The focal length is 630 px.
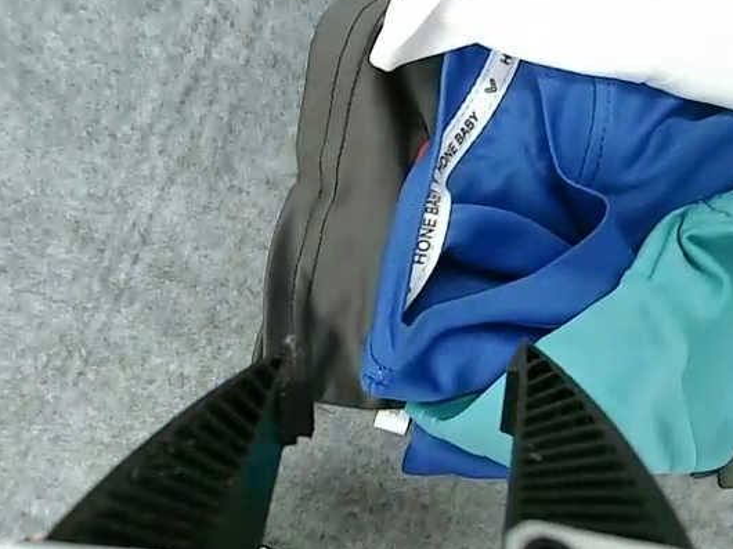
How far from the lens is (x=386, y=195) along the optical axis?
0.212 meters

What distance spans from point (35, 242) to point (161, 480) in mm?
173

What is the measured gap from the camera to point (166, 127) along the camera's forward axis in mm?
220

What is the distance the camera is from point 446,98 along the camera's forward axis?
202 mm

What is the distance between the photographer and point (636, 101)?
20.1 cm

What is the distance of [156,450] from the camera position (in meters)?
0.095

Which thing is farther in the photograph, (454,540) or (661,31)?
(454,540)

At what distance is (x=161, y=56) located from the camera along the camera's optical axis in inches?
8.37

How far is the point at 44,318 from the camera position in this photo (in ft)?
0.783

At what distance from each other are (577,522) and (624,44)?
14.6 cm

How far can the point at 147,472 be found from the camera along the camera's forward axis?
9.1cm

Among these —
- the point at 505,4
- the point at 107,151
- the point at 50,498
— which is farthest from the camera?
the point at 50,498

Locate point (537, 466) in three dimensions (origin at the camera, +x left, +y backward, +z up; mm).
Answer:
(-25, -94, -28)

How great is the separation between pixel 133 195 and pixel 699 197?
7.61 inches

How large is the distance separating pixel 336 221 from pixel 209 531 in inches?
5.72

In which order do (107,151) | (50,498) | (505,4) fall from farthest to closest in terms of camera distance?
(50,498) > (107,151) > (505,4)

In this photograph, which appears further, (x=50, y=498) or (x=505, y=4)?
(x=50, y=498)

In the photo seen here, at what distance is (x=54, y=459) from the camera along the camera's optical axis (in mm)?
258

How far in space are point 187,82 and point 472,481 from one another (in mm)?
200

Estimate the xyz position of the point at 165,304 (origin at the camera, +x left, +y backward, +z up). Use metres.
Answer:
(0.078, -0.241, -0.012)

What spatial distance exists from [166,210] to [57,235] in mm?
42

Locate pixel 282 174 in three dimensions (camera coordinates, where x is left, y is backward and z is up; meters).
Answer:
(0.031, -0.230, 0.037)
